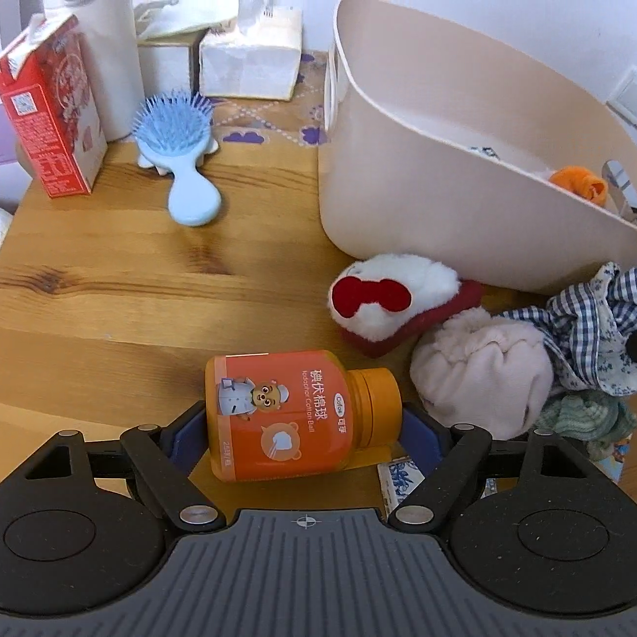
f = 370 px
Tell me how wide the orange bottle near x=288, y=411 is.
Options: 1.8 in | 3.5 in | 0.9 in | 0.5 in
1.8 in
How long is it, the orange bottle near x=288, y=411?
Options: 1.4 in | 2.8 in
2.8 in
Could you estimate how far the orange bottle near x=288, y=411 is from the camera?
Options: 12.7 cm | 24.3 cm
12.7 cm
